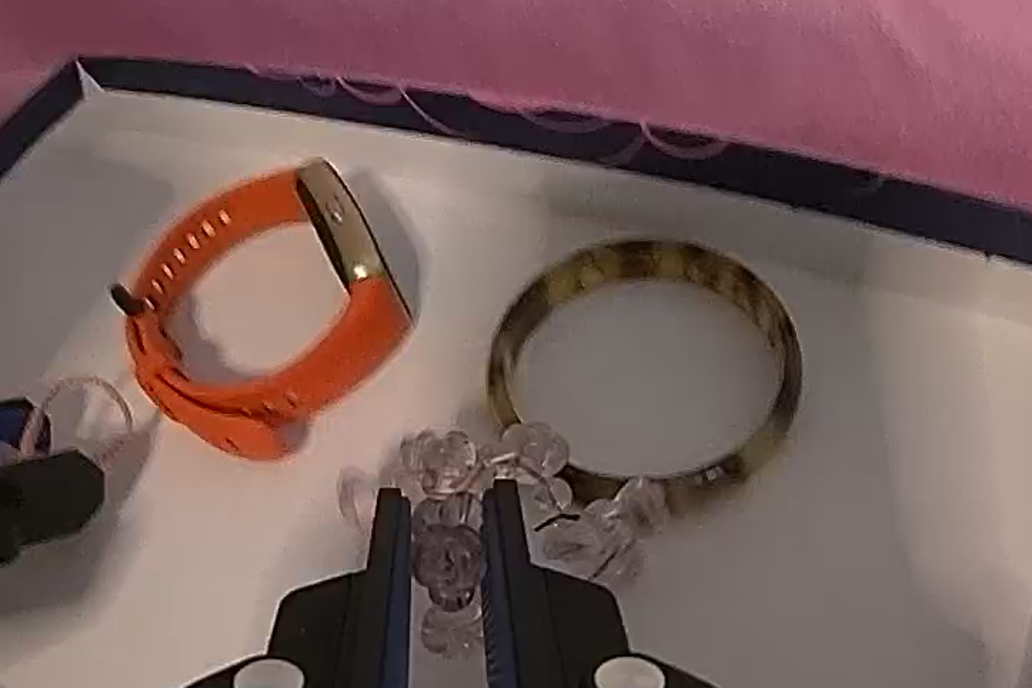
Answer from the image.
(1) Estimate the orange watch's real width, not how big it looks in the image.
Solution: Roughly 2.3in
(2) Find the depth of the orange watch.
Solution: Roughly 6.6in
